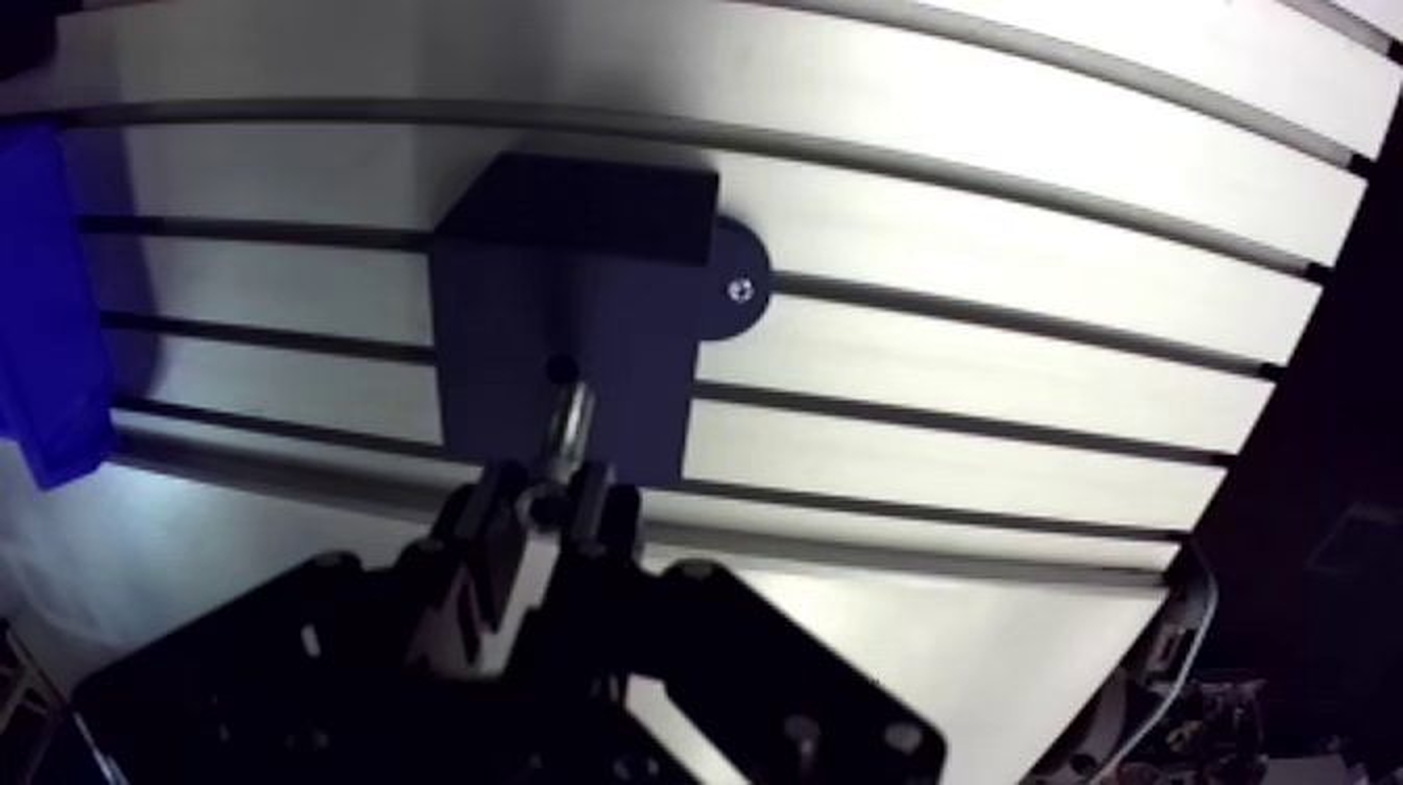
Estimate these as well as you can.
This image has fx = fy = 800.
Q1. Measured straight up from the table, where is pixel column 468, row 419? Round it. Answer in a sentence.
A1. Measured up from the table, pixel column 468, row 419 is at 7 centimeters.

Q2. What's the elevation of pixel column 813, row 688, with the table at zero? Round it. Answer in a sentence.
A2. Relative to the table, the height of pixel column 813, row 688 is 19 centimeters.

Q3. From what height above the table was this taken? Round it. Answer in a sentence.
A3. The lens's height over the table is 25 centimeters.

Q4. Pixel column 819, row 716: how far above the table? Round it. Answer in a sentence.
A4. Pixel column 819, row 716 is 19 centimeters above the table.

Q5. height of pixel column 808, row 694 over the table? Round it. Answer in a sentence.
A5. Relative to the table, the height of pixel column 808, row 694 is 19 centimeters.

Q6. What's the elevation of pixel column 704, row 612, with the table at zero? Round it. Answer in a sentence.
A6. Relative to the table, the height of pixel column 704, row 612 is 17 centimeters.

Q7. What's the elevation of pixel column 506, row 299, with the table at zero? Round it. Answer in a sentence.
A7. Measured up from the table, pixel column 506, row 299 is at 7 centimeters.

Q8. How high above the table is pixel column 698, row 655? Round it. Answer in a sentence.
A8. Relative to the table, the height of pixel column 698, row 655 is 18 centimeters.

